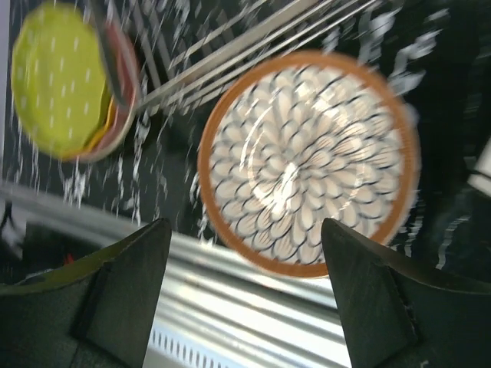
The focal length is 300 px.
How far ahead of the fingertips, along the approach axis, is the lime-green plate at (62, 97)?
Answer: Roughly 29.0 centimeters ahead of the tips.
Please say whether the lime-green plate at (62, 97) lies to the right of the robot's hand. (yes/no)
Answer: no
